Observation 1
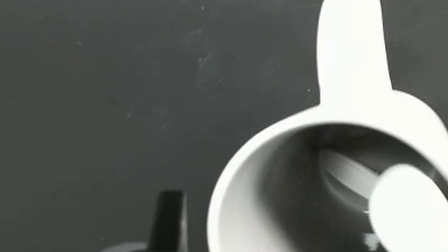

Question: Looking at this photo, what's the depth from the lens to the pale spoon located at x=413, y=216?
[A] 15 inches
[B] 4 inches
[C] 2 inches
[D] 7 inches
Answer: D

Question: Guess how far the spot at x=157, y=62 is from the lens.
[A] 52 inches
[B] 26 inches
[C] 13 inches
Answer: C

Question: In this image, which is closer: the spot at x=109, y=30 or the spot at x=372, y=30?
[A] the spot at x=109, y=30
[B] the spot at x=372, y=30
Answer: B

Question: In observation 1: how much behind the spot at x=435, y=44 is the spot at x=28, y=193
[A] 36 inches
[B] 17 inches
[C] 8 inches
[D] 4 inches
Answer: D

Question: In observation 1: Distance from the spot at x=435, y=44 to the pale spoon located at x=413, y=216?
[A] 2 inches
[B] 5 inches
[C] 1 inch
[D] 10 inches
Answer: B

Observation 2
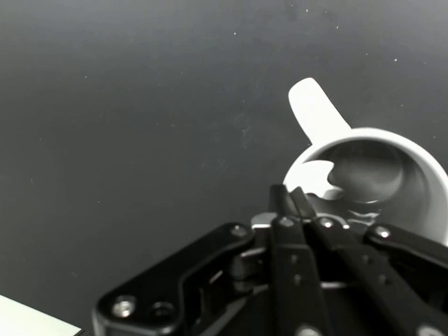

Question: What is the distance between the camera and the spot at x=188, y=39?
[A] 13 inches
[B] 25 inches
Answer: A

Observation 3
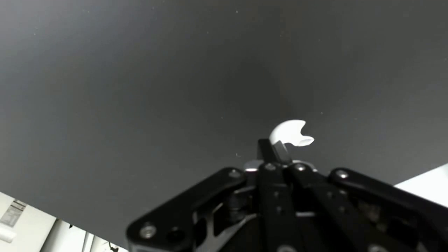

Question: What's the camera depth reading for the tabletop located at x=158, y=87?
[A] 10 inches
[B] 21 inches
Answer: A

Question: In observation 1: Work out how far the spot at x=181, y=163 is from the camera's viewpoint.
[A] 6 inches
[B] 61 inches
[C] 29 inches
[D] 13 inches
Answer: D

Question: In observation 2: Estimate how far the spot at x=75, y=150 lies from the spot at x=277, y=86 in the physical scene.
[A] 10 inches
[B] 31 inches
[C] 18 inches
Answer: A

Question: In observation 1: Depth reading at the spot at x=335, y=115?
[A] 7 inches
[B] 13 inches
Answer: A

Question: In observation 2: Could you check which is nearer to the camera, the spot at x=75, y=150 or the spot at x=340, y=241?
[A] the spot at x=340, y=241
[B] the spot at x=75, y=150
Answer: A

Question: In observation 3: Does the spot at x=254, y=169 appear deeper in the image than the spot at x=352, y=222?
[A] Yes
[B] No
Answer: A

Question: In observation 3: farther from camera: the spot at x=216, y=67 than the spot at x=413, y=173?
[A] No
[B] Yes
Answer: A

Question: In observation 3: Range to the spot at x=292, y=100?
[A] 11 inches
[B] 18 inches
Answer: A

